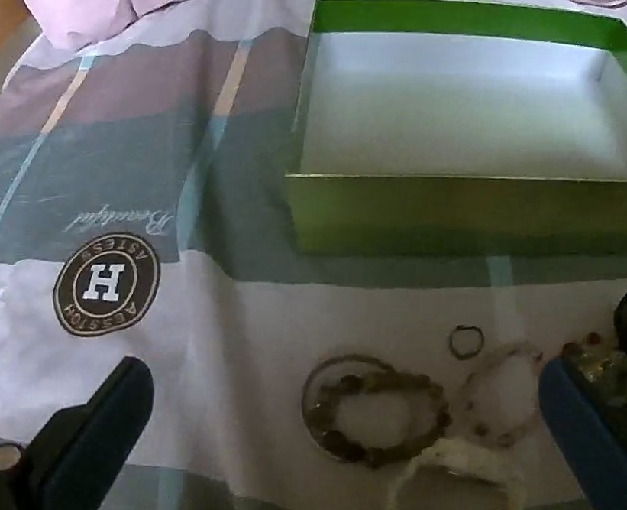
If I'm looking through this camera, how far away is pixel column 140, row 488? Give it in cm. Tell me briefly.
Relative to the camera, pixel column 140, row 488 sits at a depth of 21.4 cm.
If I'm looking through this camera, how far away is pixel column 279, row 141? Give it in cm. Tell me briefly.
Relative to the camera, pixel column 279, row 141 sits at a depth of 34.8 cm.
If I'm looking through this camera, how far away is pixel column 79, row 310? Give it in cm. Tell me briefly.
Relative to the camera, pixel column 79, row 310 sits at a depth of 28.0 cm.
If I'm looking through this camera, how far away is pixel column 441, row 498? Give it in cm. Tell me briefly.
Relative to the camera, pixel column 441, row 498 sits at a depth of 20.3 cm.
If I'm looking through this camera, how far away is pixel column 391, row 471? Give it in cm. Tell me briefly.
Relative to the camera, pixel column 391, row 471 sits at a depth of 21.4 cm.
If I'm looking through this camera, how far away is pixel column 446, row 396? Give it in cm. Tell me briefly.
Relative to the camera, pixel column 446, row 396 sits at a depth of 23.3 cm.
